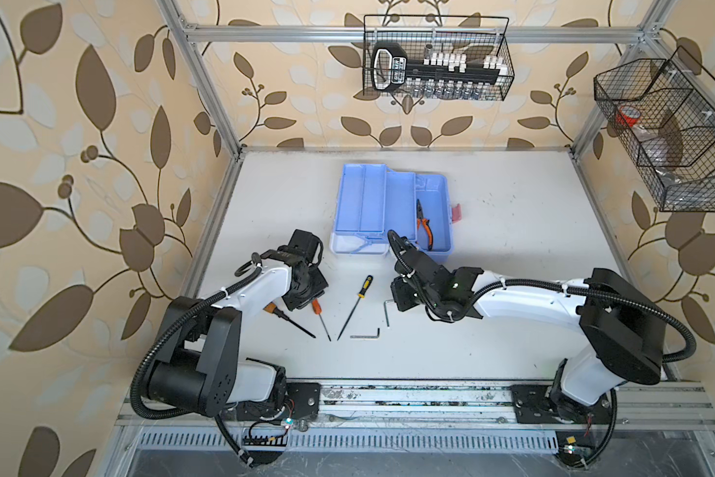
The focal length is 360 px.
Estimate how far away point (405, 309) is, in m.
0.756
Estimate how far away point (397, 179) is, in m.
1.048
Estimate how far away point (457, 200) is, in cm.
110.4
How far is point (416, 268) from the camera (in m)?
0.642
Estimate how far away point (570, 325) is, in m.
0.484
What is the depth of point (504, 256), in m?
0.979
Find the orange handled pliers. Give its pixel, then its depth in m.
(421, 221), 1.032 m
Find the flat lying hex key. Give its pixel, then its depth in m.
(377, 336), 0.842 m
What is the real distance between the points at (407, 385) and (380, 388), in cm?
5.9
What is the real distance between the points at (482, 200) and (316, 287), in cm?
56.2
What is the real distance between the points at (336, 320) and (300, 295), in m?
0.153
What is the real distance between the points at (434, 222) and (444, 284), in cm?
38.6
